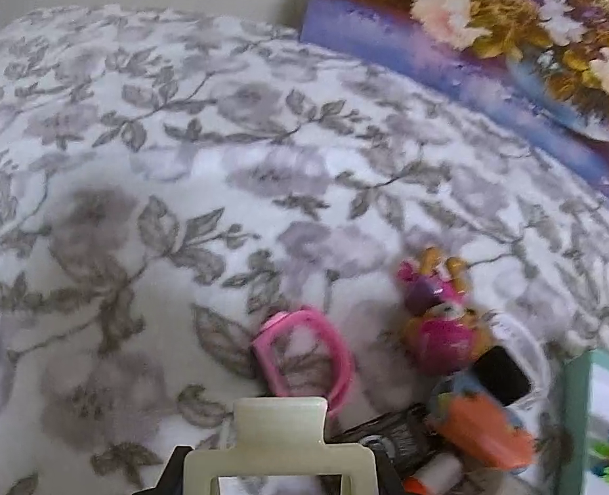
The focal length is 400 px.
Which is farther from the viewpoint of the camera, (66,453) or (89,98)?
(89,98)

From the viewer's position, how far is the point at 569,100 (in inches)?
14.58

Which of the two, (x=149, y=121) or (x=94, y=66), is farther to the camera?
(x=94, y=66)

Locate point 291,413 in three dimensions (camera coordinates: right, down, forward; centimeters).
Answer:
(-0.3, 4.1, 9.5)

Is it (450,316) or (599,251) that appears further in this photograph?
(599,251)

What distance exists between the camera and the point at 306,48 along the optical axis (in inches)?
17.21

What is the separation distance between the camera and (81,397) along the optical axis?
17.5 centimetres

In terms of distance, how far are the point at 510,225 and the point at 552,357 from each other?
118 millimetres

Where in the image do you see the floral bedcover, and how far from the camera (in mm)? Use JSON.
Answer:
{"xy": [19, 255], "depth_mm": 218}

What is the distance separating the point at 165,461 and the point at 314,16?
470 mm

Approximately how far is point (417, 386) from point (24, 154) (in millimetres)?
344

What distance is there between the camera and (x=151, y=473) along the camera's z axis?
0.161 meters

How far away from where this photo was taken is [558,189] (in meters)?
0.376

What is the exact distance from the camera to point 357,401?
203mm

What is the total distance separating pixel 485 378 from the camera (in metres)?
0.218

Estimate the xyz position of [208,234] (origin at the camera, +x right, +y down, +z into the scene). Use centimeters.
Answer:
(-5.9, -0.9, 24.8)

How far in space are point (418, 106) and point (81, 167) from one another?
32.2 cm

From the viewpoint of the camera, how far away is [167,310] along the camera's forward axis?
214 millimetres
